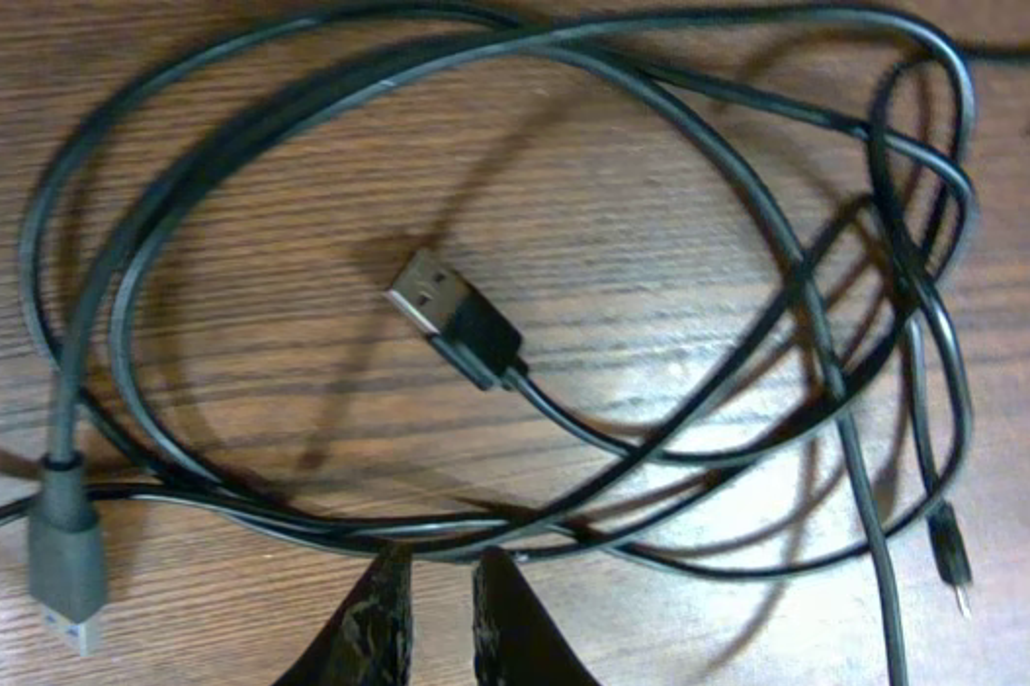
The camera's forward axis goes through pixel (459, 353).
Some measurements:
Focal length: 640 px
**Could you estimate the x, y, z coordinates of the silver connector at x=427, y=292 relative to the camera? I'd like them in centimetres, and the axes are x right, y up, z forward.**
-0.6, 1.2, 13.0

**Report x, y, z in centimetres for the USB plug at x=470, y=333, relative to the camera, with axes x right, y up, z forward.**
0.3, 0.4, 12.7

